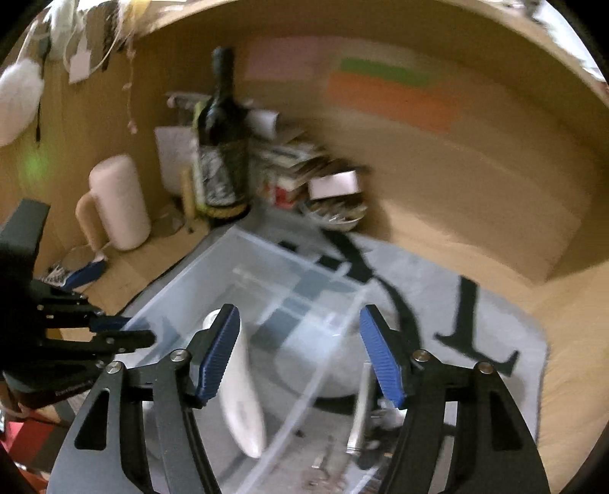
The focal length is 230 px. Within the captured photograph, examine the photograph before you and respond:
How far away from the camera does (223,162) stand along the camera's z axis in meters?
0.282

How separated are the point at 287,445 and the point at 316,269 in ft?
0.586

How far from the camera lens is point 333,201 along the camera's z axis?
0.376 meters

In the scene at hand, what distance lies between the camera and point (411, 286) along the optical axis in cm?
32.1

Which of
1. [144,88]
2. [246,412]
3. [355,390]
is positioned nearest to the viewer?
[246,412]

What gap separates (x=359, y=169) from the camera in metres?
0.355

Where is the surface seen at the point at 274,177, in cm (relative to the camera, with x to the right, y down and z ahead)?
(-3.7, -11.7, 35.3)

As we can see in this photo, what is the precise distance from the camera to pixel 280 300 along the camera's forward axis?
0.939 feet

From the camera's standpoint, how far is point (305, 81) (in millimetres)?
337

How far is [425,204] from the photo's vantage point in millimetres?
362

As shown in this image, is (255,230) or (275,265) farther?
(255,230)

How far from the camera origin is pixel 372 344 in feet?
0.308

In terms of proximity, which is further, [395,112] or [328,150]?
[328,150]

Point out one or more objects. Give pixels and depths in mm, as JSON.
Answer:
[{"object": "bin", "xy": [236, 247], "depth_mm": 272}]

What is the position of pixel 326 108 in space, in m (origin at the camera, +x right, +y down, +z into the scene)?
(0.048, -0.250, 0.352)

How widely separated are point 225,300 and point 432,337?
10.76 inches

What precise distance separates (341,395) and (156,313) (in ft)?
0.654

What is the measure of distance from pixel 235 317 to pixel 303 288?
160 mm
